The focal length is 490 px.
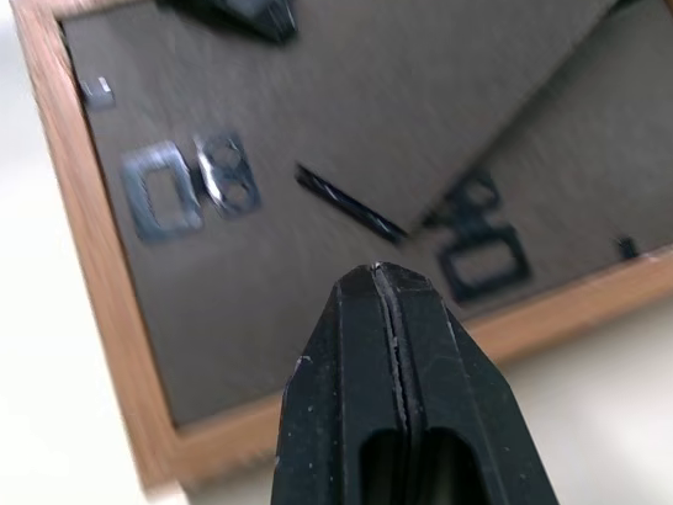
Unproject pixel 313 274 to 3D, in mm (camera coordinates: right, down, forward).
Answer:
(-6, 5, 121)

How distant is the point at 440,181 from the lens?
0.414 ft

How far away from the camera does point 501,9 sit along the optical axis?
0.130m

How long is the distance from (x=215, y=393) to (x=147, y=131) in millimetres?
73

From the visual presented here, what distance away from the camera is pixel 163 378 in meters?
0.114

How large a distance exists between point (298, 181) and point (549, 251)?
0.220 feet

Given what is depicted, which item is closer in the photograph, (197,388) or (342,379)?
(342,379)

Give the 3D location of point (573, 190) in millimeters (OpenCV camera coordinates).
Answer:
(63, -17, 130)

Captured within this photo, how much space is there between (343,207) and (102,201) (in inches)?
2.47

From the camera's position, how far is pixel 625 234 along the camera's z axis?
128 mm

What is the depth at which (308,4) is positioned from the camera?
143 mm

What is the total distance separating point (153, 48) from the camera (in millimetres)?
138

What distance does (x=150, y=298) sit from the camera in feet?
0.390

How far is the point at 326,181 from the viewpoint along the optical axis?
13.0 centimetres

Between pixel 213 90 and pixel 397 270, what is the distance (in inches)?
2.94

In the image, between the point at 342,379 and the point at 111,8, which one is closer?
the point at 342,379

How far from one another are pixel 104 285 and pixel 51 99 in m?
0.056

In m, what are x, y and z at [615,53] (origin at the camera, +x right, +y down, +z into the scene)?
(0.081, -0.058, 0.139)

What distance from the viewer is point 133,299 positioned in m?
0.118

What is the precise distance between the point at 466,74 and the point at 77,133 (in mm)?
107
